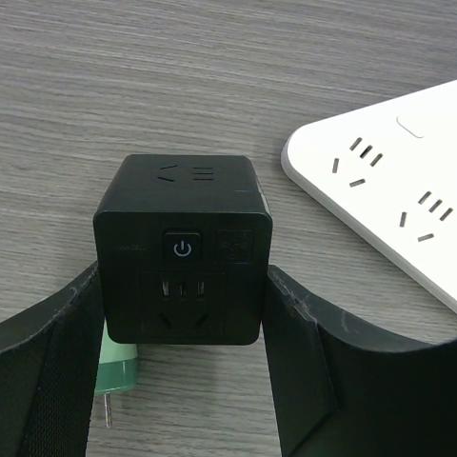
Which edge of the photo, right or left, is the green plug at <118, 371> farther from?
right
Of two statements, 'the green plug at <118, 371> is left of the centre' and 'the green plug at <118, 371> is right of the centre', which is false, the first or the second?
the second
